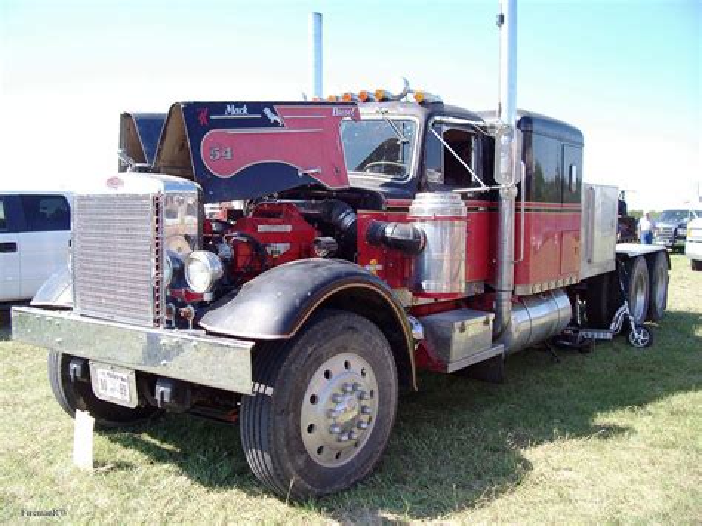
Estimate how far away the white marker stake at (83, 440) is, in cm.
411.3
